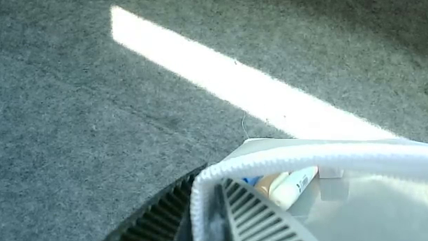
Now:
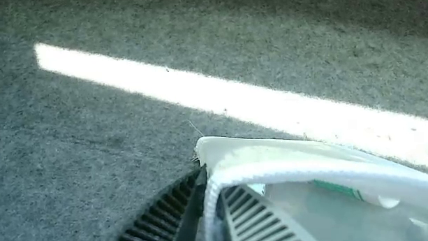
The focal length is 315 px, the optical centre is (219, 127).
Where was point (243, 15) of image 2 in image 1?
[321, 25]
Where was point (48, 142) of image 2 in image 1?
[106, 106]
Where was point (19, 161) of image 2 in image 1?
[76, 118]
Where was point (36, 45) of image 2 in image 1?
[112, 7]
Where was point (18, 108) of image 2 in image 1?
[84, 66]
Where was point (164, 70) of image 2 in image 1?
[232, 61]
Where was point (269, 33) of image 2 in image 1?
[344, 50]
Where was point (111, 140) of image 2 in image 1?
[167, 119]
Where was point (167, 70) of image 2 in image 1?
[236, 62]
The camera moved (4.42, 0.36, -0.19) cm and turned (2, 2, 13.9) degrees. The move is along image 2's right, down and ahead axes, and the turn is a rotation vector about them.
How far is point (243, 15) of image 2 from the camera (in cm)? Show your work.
Same point in image 1: (321, 25)
Lens distortion: small
Corrected for the turn = (321, 25) rotated by (-2, -2, -13.9) degrees = (282, 18)
Disparity in x = 282 - 243 = 39 px
Pixels from centre = 282 - 219 = 63 px
Depth = (focal length · move right - pixels from centre · move ahead) / disparity = (315 · 4.42 - 63 · (-0.19)) / 39 = (1392.3 - (-11.97)) / 39 = 1404.27 / 39 = 36.0 cm
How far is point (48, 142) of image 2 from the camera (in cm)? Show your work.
Same point in image 1: (106, 106)
Lens distortion: small
Corrected for the turn = (106, 106) rotated by (-2, -2, -13.9) degrees = (93, 146)
Disparity in x = 93 - 48 = 45 px
Pixels from centre = 93 - 219 = -126 px
Depth = (focal length · move right - pixels from centre · move ahead) / disparity = (315 · 4.42 - (-126) · (-0.19)) / 45 = (1392.3 - 23.94) / 45 = 1368.36 / 45 = 30.4 cm
